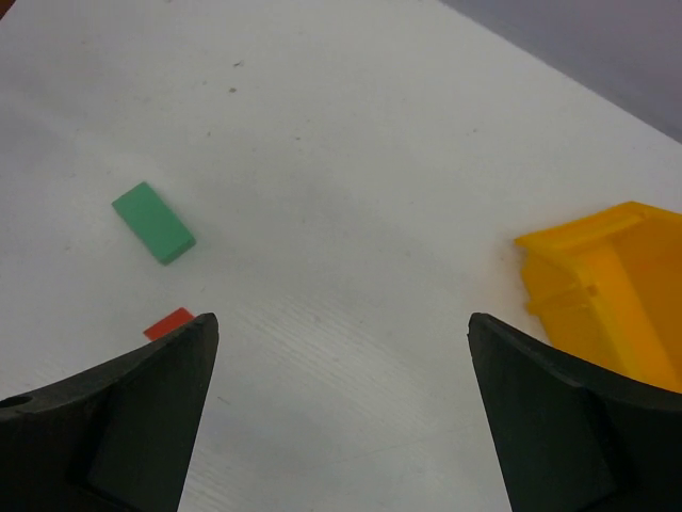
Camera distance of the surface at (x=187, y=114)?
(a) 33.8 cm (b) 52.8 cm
(a)
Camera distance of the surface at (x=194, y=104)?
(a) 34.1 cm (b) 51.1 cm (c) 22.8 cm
(a)
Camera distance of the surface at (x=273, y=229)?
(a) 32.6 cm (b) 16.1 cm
(a)
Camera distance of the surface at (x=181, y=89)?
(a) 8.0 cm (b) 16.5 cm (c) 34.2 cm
(c)
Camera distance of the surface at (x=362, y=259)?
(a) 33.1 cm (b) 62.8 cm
(a)
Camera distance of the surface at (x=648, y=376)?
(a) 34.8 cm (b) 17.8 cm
(a)
